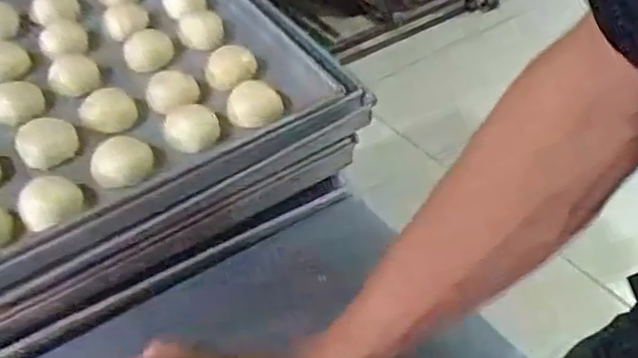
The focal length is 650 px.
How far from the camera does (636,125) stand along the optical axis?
31.9 cm

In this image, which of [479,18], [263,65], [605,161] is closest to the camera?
[605,161]

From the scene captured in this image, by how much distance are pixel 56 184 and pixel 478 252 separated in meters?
0.350

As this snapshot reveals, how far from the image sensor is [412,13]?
7.896ft

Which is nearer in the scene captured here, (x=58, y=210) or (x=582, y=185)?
(x=582, y=185)

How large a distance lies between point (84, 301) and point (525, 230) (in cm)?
35.7

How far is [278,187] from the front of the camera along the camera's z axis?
0.601 metres

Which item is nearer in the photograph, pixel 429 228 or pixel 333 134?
pixel 429 228

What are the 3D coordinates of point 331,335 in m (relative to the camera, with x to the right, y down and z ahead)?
(0.008, 0.101, 0.420)

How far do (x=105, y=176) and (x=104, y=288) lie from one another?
3.87 inches

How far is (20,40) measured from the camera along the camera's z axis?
2.317ft

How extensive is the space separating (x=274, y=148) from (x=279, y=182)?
33mm

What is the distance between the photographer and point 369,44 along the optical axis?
2.268 metres

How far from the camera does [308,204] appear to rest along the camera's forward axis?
613mm

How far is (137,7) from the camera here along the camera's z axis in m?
0.736

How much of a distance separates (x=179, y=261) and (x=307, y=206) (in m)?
0.128

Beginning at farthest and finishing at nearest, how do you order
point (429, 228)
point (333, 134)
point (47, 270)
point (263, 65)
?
point (263, 65)
point (333, 134)
point (47, 270)
point (429, 228)

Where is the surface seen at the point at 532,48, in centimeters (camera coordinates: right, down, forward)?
(87.1, -53.3, 266.4)

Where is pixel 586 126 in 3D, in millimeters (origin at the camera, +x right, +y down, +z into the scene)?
(131, -26, 320)

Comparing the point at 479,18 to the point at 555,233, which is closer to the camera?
the point at 555,233

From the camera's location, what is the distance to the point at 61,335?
1.701ft

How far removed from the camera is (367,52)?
2293 mm

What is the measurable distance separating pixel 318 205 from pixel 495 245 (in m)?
0.276
